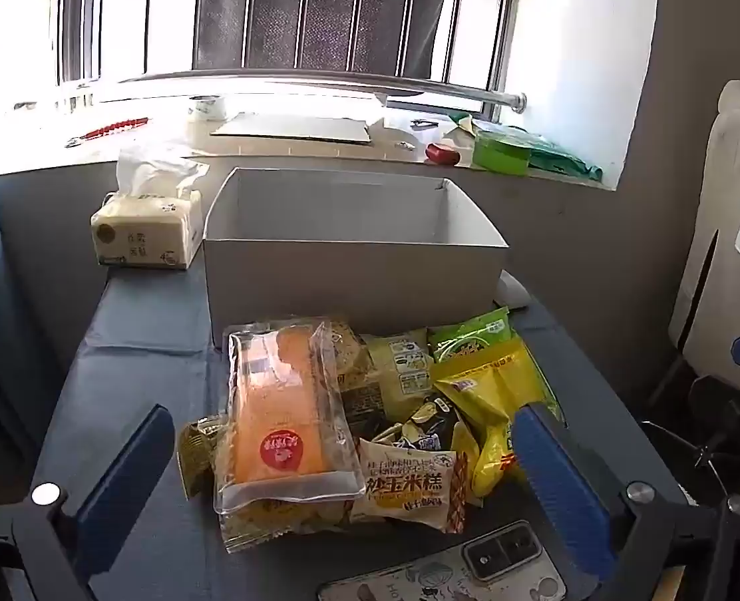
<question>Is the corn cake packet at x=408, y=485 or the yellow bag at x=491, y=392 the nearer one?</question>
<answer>corn cake packet</answer>
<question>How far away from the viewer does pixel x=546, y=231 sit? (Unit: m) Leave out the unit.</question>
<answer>0.722</answer>
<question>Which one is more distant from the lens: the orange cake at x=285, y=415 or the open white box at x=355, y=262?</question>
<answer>open white box</answer>
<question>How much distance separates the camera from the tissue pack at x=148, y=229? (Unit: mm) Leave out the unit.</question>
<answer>442</answer>
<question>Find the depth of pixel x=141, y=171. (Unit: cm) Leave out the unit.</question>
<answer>46.5</answer>
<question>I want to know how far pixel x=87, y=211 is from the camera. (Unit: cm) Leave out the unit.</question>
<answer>50.2</answer>
